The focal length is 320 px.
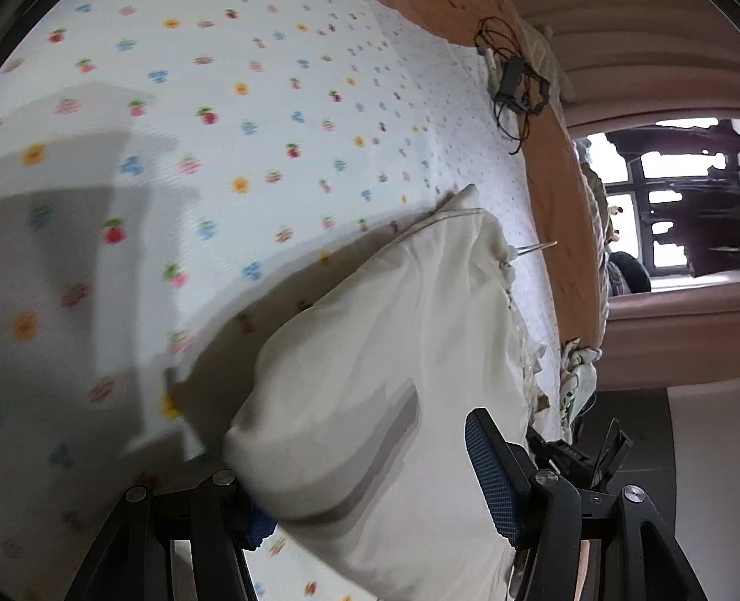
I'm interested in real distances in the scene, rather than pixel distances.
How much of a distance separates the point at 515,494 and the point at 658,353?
2.070 meters

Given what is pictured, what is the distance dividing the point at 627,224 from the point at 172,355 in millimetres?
2729

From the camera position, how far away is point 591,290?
2.729 feet

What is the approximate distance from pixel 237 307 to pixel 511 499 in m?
0.109

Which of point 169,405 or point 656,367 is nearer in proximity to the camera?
point 169,405

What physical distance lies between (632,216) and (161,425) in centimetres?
273.8

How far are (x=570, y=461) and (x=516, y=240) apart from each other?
37.3 centimetres

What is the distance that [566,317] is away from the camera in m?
0.874

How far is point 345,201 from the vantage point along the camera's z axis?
0.543ft

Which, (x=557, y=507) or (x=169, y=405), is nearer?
(x=557, y=507)

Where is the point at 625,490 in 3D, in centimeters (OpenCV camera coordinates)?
(7.2, 5.2, 5.6)

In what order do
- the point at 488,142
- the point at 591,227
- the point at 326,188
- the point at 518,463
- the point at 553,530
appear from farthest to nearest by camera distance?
the point at 591,227
the point at 488,142
the point at 326,188
the point at 518,463
the point at 553,530

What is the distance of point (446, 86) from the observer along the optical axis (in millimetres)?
353

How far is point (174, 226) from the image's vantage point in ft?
0.305

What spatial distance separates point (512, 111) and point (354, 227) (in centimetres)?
62.1

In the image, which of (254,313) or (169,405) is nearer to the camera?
(169,405)

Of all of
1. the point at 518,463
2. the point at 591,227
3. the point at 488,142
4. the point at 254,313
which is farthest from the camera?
the point at 591,227

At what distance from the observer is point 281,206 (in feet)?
0.432

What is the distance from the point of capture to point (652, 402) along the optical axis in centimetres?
142.2

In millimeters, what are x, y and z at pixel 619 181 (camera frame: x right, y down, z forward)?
(1821, -936, 1710)

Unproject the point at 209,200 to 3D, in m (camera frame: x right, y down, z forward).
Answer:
(-0.060, -0.038, 0.104)

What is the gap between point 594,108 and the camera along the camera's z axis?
966mm

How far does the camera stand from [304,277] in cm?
13.8
